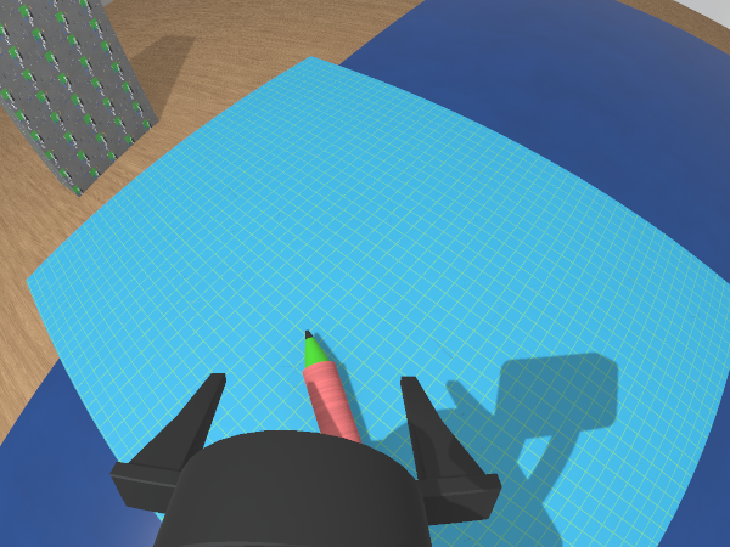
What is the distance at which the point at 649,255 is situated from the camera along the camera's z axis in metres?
0.254

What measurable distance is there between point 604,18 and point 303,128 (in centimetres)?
52.2

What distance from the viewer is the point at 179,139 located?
5.058ft

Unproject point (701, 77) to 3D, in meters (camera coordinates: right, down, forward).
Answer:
(0.486, -0.278, 0.396)

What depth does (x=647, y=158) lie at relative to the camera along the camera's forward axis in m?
0.308

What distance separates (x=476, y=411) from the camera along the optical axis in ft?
0.693

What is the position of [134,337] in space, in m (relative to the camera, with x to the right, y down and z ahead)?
(-0.157, 0.044, 0.246)

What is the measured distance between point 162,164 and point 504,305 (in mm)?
312

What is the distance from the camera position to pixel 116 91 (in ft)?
4.455

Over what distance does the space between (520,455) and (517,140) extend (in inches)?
9.89

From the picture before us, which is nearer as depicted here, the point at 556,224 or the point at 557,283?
the point at 557,283

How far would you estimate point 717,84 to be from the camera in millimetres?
389

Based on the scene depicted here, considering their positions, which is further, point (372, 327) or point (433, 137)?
point (433, 137)

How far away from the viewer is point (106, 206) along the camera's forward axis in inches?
12.40

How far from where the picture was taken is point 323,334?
0.790ft

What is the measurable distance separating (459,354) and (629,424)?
0.117m

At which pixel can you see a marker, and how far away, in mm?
[327,393], 203 mm
